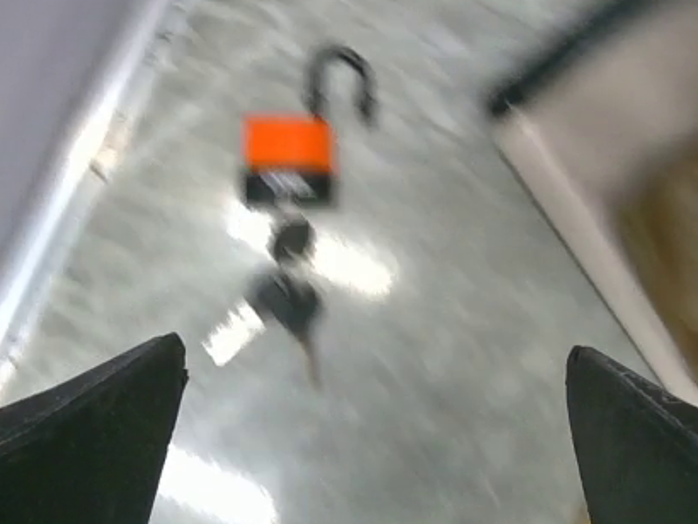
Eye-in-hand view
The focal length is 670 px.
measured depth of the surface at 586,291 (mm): 351
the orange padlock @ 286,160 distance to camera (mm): 327
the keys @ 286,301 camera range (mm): 337
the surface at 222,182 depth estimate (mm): 347
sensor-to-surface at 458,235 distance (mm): 350
